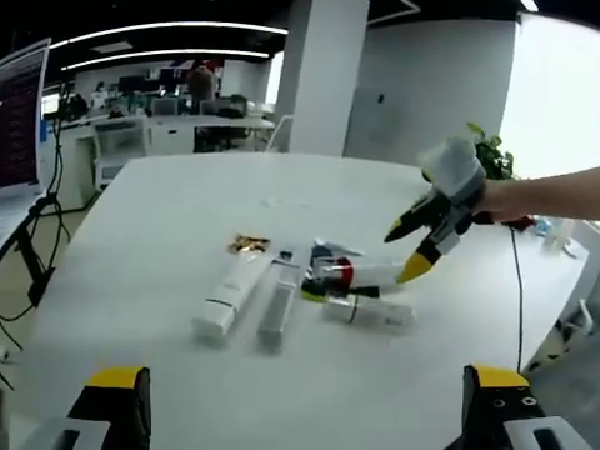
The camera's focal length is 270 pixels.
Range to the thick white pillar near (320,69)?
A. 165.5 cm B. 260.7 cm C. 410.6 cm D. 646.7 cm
B.

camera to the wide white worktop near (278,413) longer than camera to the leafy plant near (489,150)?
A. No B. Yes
A.

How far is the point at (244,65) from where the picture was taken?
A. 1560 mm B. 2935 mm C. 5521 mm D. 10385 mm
C.

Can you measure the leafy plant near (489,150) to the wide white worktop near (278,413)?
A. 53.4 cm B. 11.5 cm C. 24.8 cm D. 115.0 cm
D.

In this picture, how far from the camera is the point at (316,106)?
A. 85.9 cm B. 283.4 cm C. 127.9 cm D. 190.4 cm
B.

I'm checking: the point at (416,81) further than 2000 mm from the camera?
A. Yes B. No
A.

